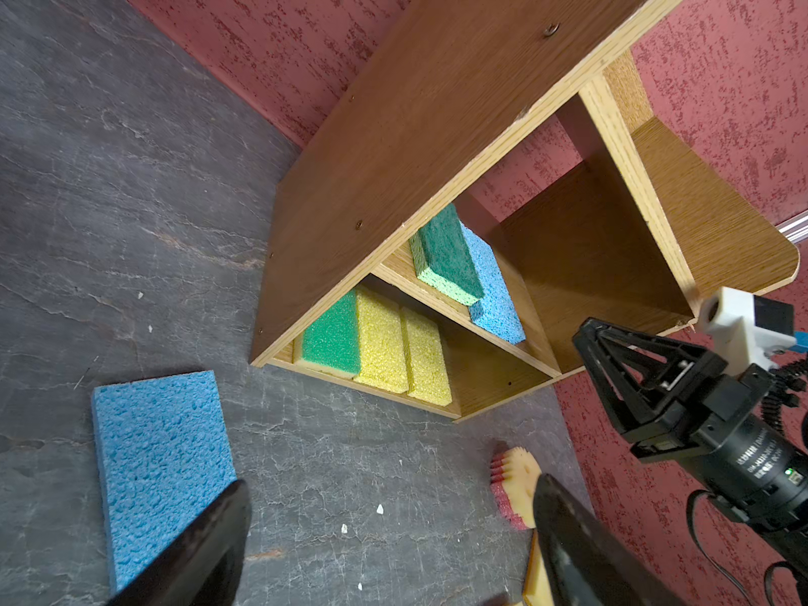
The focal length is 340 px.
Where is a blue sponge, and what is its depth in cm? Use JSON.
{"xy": [158, 421], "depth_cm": 24.0}
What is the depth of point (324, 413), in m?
0.356
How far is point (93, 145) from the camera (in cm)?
31.6
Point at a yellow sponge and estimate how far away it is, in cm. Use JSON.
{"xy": [420, 333], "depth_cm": 49.3}
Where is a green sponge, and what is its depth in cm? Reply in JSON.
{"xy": [438, 245], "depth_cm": 28.0}
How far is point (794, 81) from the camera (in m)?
0.523
